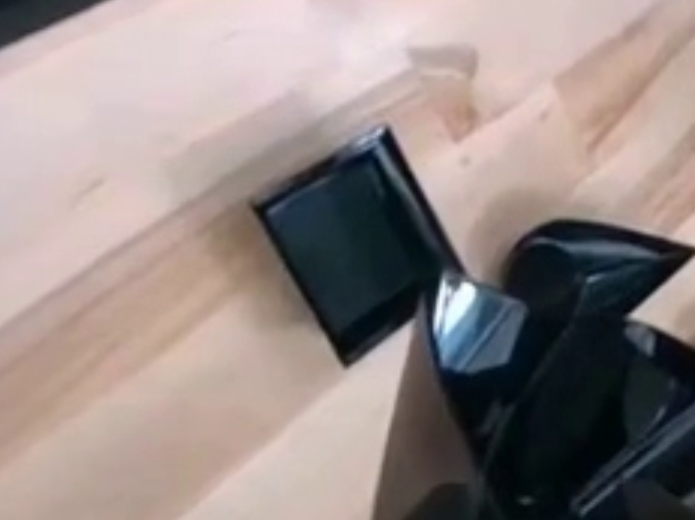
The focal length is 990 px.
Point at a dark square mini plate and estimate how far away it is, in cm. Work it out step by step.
Location: (347, 220)
Edges: (296, 285), (429, 208)
Apparent size = sqrt((429 - 296)^2 + (285 - 208)^2) = 154 px
True size: about 5.4 cm
Depth = focal length * true size / apparent size = 990 * 5.4 / 154 = 34.7 cm
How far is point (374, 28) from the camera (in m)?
0.35
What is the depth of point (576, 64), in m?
0.41
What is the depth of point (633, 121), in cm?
43.3
